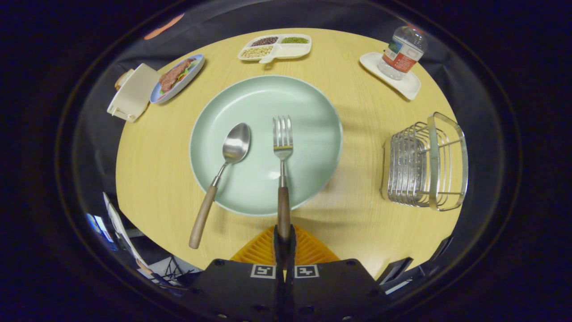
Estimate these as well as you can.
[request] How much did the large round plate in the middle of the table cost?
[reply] I can't tell the plate's price from a photo.
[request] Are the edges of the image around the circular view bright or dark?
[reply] Dark
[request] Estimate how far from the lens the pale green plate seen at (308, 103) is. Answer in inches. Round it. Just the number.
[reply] 7
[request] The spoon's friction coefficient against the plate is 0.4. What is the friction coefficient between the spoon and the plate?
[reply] The friction coefficient between the spoon and the plate is 0.4.
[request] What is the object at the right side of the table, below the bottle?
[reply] A metal wire basket
